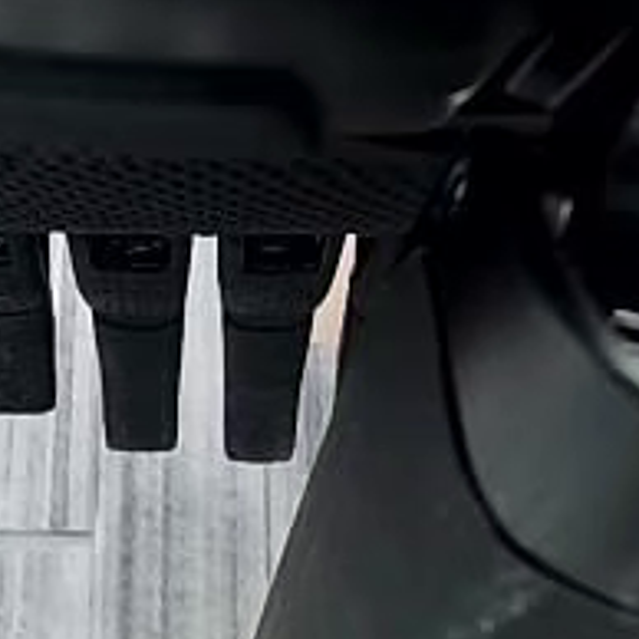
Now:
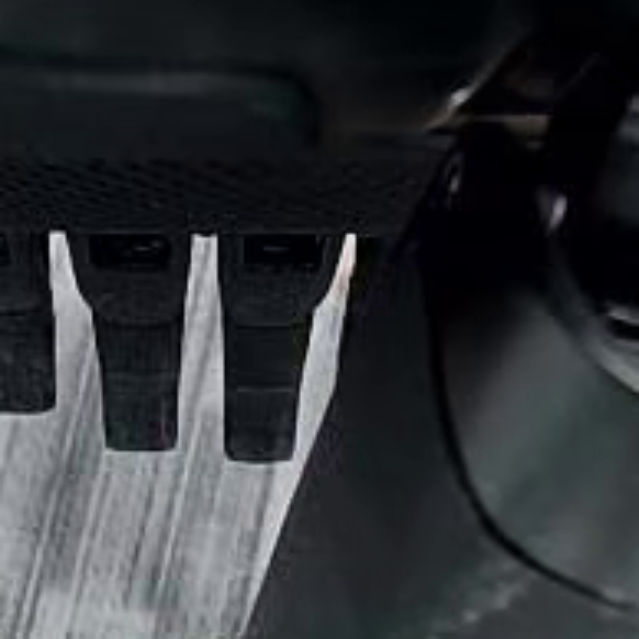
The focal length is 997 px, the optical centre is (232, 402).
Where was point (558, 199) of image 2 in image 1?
on the gripper
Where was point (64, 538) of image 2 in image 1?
out of view
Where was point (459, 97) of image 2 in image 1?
on the gripper
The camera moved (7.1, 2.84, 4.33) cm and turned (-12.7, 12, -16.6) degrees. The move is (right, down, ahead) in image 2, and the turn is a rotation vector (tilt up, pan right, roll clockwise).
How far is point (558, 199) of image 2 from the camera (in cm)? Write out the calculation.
Match in image 1: it moves with the camera, so can't triangulate
Depth ~ 6.0 cm
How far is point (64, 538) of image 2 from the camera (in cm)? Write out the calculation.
Match in image 1: out of view, so can't triangulate
Depth ~ 63.7 cm
